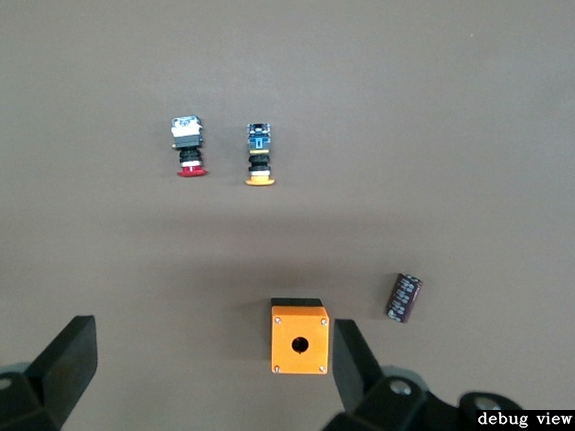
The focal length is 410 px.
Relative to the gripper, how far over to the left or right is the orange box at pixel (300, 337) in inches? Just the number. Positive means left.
-3.4
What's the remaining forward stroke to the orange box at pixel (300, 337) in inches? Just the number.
13.4
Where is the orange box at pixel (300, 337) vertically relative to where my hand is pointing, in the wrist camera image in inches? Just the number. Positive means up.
-7.2
